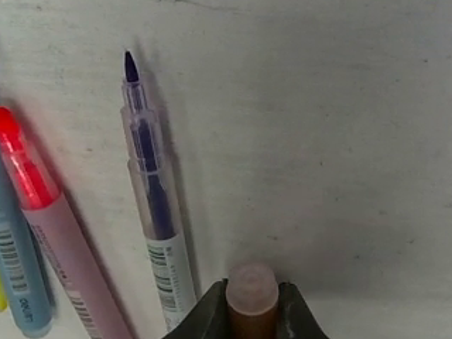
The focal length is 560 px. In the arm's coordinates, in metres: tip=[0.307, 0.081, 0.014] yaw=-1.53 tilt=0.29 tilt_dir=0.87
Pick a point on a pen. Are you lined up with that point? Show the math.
Pen: at (253, 290)
Going straight down, the gripper lands at: (255, 297)
Error right in the image ≈ 0.003 m
Error up in the image ≈ 0.015 m
Image right, in the arm's axes = (cos(yaw), sin(yaw)) = (cos(-1.53), sin(-1.53)) = (0.041, -0.999)
Image up, in the arm's axes = (-sin(yaw), cos(yaw)) = (0.999, 0.041)
Move = error right × image right + error up × image up = 0.003 × (0.041, -0.999) + 0.015 × (0.999, 0.041) = (0.015, -0.002) m
Goal = tip + move = (0.307, 0.081) + (0.015, -0.002) = (0.322, 0.079) m
Distance to move = √(0.015² + (-0.002)²) = 0.015 m
Lined up (within 0.02 m)? 0.015 < 0.02, so yes
